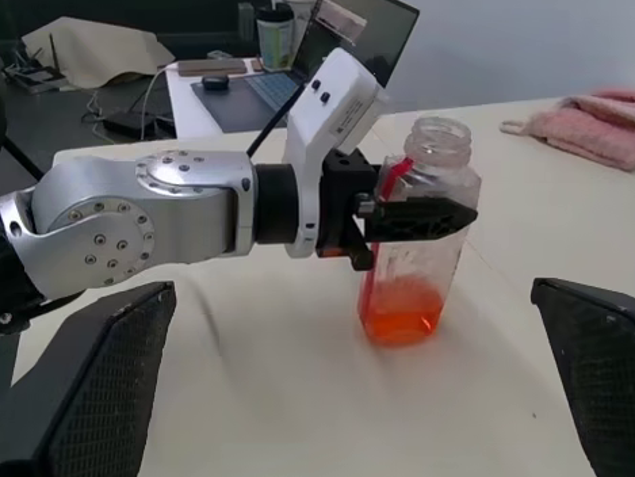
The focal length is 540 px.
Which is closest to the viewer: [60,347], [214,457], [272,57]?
[60,347]

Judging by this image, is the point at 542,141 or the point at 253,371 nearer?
the point at 253,371

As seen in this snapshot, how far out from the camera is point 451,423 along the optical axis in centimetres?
33.0

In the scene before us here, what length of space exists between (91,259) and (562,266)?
0.383m

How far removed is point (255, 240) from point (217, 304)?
11.9 centimetres

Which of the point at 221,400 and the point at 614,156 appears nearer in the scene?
the point at 221,400

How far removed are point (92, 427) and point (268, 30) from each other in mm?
1190

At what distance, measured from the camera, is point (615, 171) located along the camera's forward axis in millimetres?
616

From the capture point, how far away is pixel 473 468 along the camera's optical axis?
12.10 inches

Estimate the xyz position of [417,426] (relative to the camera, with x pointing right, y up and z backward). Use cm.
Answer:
(6.2, -11.6, -32.8)

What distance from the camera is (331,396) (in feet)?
1.121

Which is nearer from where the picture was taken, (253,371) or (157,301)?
(157,301)

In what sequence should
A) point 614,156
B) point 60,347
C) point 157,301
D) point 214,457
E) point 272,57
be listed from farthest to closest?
1. point 272,57
2. point 614,156
3. point 214,457
4. point 157,301
5. point 60,347

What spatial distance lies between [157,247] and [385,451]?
0.578ft

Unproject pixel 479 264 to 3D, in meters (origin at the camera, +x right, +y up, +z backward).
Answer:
(0.138, -0.023, -0.459)

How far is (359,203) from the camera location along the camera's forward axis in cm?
29.7

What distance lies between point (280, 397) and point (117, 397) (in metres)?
0.277

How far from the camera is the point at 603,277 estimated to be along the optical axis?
18.00 inches

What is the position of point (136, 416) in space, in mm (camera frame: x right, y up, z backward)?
(-28, -27, -80)

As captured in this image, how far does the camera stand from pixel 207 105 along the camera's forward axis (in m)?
1.045

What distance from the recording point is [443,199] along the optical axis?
31.3cm

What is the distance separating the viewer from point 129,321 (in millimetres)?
80

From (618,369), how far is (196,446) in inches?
10.85
